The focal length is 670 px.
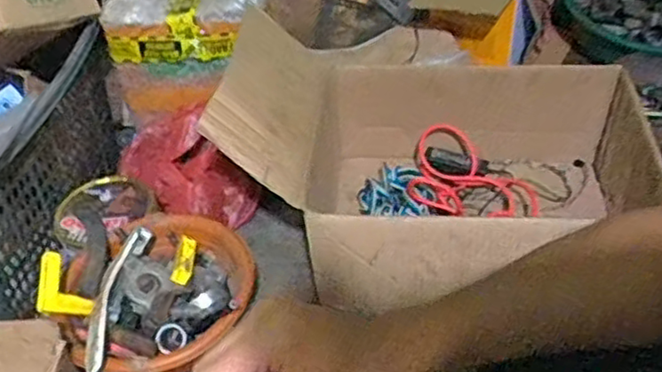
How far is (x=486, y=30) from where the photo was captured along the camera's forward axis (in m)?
1.285

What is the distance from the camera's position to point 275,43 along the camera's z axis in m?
1.033

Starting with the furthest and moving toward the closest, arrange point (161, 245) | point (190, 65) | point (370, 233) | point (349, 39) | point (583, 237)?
point (349, 39) > point (190, 65) > point (161, 245) > point (370, 233) > point (583, 237)

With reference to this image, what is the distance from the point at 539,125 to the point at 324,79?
0.383 metres

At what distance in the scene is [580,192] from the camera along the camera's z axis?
1127mm

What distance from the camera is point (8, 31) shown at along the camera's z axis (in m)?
0.897

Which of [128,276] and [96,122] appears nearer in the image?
[128,276]

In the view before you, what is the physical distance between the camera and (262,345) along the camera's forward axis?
0.337 meters

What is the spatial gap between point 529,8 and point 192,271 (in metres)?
0.826

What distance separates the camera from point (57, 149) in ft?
3.333

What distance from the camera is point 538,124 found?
115.3 cm

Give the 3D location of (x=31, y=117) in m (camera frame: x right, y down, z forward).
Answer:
(-0.395, -0.090, 0.897)

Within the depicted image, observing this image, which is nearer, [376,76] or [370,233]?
[370,233]

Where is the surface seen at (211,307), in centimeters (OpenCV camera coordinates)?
(-15.2, 15.5, 85.3)

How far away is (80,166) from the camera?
108.8cm

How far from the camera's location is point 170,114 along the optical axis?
1.137 m

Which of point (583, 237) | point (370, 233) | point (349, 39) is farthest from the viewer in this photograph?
point (349, 39)

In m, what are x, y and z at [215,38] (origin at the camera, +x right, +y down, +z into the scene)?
(-0.182, -0.233, 1.067)

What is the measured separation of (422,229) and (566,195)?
0.382 meters

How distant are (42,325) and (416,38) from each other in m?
0.955

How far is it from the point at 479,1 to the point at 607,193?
423 millimetres

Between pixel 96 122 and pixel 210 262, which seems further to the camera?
pixel 96 122

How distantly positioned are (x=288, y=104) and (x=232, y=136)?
5.23 inches
